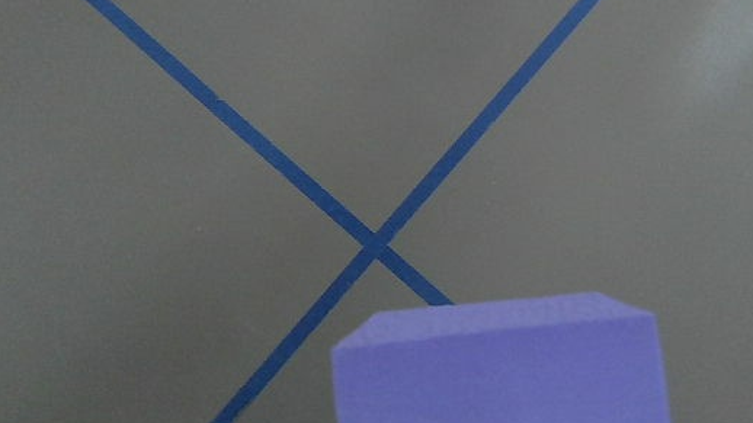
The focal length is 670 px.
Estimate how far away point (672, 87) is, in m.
0.42
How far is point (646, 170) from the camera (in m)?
0.41
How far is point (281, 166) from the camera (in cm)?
41.0
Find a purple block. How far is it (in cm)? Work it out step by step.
Pixel: (540, 381)
Edges: (335, 379), (663, 379)
Span in the image = 663 − 335 = 328 px
Physical span ≈ 5.7 cm
Distance = focal length × physical span / span in the image = 670 × 5.7 / 328 = 11.6 cm
